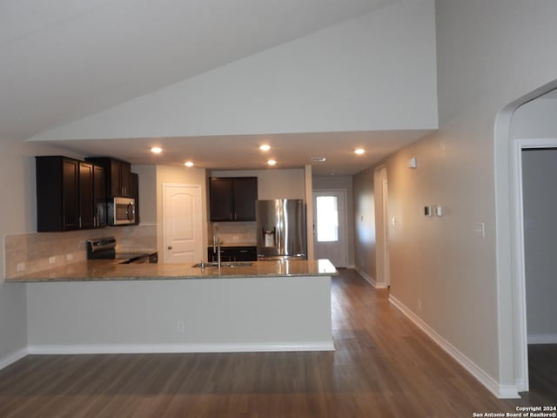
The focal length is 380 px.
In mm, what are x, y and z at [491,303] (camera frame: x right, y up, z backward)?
(1689, -749, -2990)

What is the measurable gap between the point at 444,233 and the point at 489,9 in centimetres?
201

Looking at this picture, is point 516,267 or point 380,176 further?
point 380,176

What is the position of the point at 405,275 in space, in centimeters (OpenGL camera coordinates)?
(175, -92, -520)

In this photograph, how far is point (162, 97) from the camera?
3.86 metres

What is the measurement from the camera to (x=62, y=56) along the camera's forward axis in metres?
2.69

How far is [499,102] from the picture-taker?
2.76 metres

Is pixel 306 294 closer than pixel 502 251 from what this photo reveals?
No

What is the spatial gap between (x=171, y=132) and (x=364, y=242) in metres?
5.29

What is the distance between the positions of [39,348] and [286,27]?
417 cm

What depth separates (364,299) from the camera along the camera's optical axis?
20.1 ft

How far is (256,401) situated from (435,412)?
1321mm

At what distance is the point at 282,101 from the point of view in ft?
12.6

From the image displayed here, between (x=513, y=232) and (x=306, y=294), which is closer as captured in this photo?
(x=513, y=232)

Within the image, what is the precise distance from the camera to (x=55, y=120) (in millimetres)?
3725

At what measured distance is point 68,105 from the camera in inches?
138

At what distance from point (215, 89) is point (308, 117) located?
1.00m

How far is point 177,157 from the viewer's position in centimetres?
534

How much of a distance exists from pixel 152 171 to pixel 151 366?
3.42 metres

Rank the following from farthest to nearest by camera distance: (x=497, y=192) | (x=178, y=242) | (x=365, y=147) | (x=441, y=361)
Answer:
(x=178, y=242) > (x=365, y=147) > (x=441, y=361) > (x=497, y=192)

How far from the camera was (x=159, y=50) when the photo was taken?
3.10m

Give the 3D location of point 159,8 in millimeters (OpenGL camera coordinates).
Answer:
(-813, 1373, -2578)

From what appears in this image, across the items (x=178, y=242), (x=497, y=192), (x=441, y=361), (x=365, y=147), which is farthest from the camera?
(x=178, y=242)
